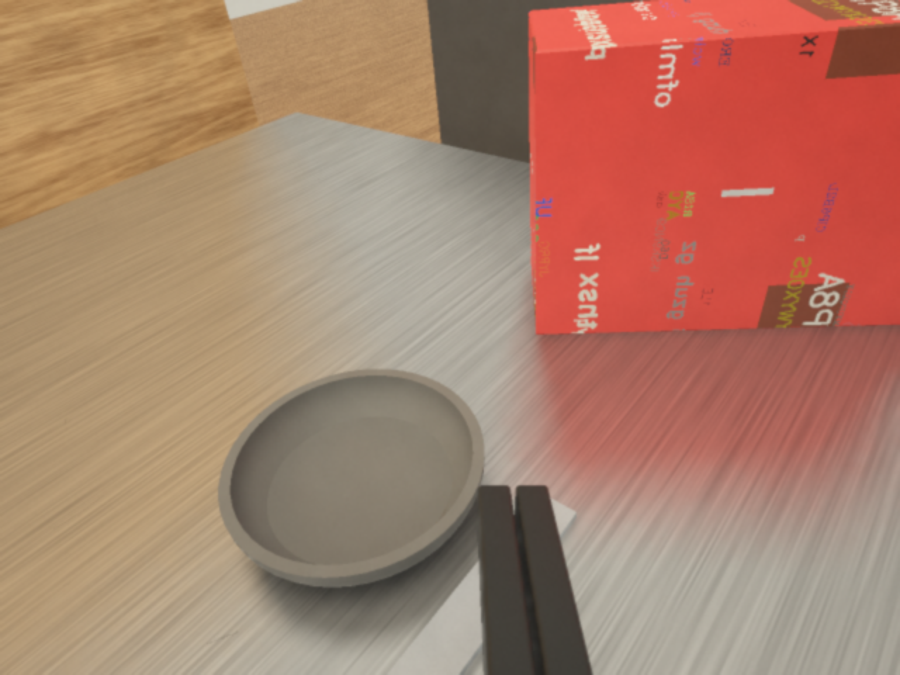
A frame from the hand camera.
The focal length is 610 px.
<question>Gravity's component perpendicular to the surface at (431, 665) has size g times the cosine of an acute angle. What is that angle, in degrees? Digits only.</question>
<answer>0</answer>
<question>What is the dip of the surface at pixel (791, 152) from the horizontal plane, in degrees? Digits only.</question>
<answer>90</answer>
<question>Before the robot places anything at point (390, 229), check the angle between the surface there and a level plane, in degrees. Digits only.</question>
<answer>0</answer>
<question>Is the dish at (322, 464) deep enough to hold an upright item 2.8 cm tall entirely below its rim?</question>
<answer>no</answer>
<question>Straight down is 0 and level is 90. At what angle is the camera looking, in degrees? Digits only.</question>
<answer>52</answer>
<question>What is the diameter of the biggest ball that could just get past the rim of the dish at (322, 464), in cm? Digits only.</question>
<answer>8.0</answer>
